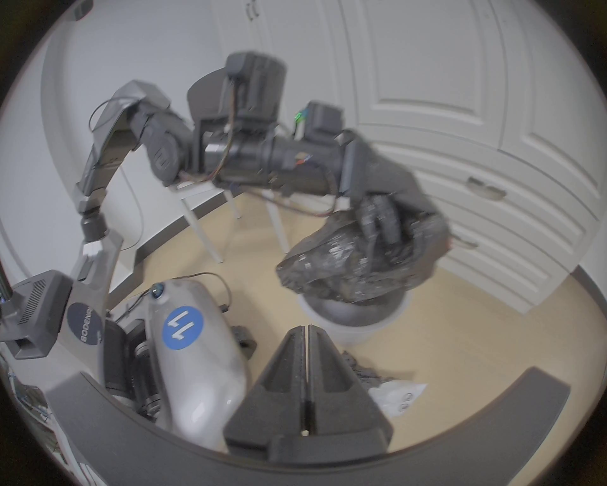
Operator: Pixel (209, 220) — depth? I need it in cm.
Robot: Estimated at 104.8 cm.
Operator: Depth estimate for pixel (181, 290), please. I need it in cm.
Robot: Roughly 32.0 cm.
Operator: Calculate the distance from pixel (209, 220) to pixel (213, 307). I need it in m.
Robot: That's roughly 0.909 m.
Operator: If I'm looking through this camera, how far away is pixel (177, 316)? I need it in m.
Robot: 0.268 m from the camera.
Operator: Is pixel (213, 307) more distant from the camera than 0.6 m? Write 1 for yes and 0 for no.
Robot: 0
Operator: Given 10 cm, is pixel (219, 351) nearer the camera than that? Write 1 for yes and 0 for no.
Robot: 0
